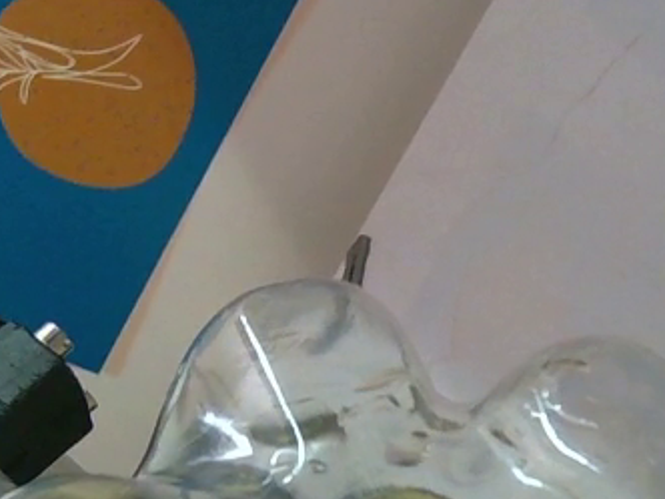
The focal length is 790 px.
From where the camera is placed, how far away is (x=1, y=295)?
65.5 centimetres

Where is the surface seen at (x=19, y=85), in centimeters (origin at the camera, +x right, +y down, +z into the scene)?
(-23.6, -12.2, 62.4)

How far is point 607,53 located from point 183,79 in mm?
336

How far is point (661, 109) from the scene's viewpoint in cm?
44.8

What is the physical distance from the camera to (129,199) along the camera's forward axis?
0.673m

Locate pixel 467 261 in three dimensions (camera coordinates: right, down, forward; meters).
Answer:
(0.093, 0.009, 0.539)

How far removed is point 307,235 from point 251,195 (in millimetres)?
65

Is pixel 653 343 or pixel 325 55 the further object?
pixel 325 55

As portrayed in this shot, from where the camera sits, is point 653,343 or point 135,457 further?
point 135,457

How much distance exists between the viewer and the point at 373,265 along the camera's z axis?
644 millimetres

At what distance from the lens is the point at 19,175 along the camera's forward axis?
0.638 m

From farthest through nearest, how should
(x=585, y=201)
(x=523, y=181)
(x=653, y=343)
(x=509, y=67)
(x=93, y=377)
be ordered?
(x=93, y=377), (x=509, y=67), (x=523, y=181), (x=585, y=201), (x=653, y=343)

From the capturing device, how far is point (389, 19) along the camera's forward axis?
0.715 m

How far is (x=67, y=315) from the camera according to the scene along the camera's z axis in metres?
0.678

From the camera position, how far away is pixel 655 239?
0.407 meters

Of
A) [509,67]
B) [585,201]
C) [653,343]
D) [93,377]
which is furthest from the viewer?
[93,377]

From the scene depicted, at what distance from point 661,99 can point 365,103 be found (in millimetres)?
320

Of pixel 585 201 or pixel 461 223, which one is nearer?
pixel 585 201

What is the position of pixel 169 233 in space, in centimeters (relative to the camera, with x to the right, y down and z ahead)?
(-13.9, -1.2, 69.2)

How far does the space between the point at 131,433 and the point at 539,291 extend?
1.410ft

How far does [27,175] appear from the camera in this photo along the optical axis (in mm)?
641

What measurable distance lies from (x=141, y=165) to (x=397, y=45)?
9.82 inches

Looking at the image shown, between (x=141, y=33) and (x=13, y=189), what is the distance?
0.520ft
